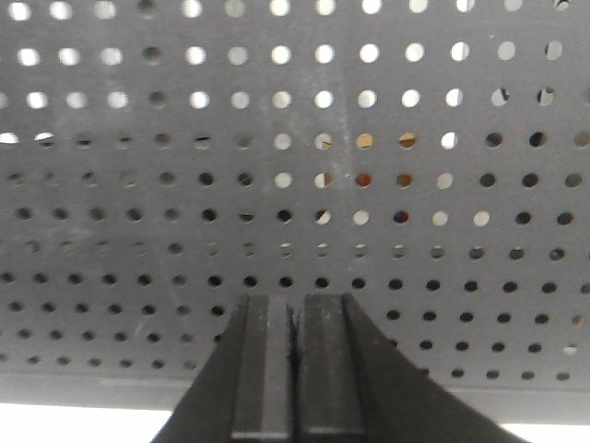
1. Would you say the point at <514, 310> or the point at <297, 349> is farther from the camera?
the point at <514, 310>
2. what depth is the point at <486, 71> at
A rough figure will do.
161 mm
3. distance camera the point at <170, 67>
A rough figure will do.
169 mm
